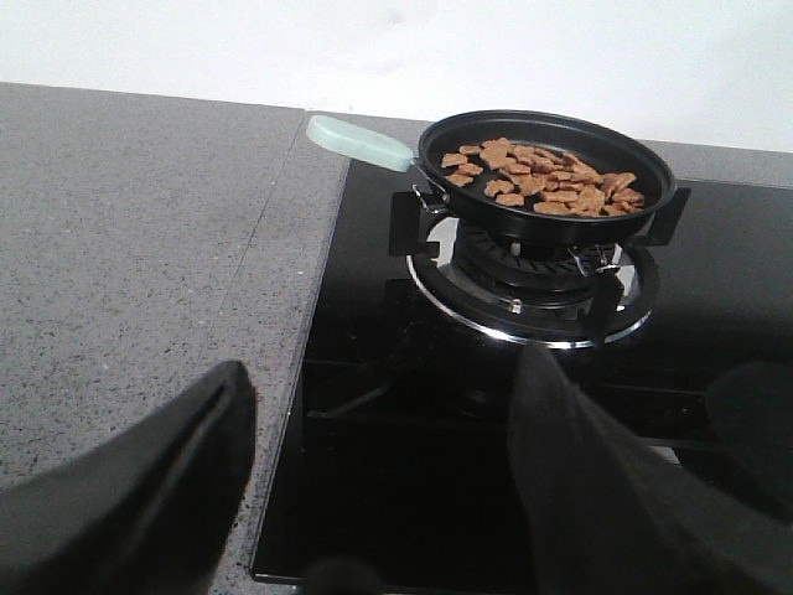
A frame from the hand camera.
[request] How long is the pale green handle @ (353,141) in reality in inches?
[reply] 2.5 in.
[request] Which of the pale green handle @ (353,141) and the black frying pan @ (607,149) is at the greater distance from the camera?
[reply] The black frying pan.
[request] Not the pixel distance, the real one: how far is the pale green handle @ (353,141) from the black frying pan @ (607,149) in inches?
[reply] 8.4 in.
